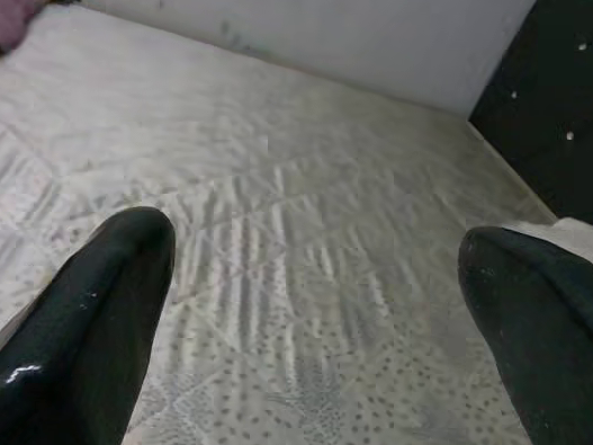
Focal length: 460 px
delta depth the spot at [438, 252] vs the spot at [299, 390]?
About 32.3 centimeters.
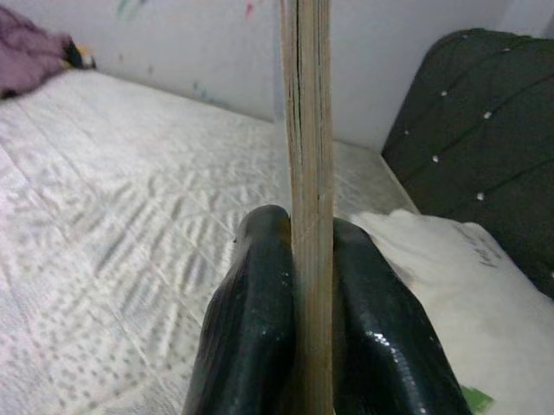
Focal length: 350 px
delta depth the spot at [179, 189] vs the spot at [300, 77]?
About 77.9 centimeters.
